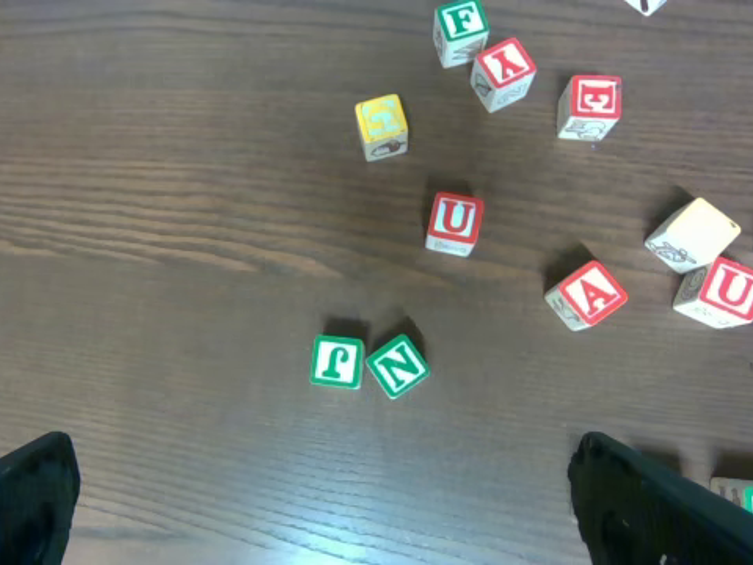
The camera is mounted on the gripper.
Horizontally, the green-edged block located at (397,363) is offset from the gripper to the right.
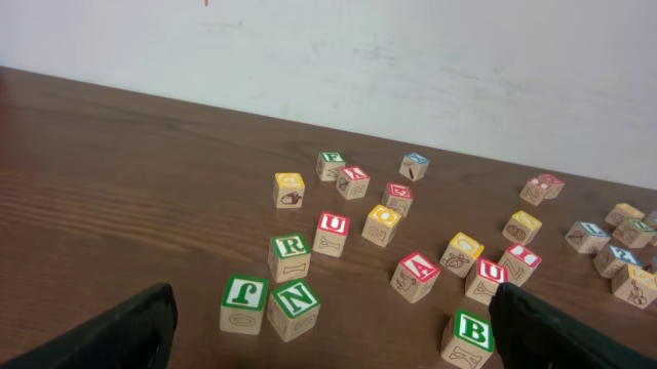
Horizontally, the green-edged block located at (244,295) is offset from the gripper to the left.
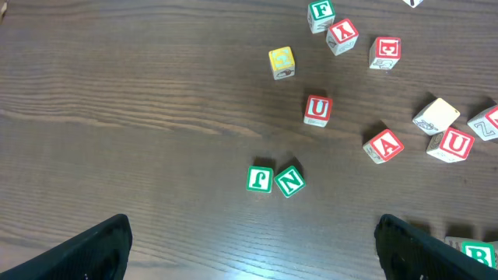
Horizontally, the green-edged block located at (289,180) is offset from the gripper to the right.
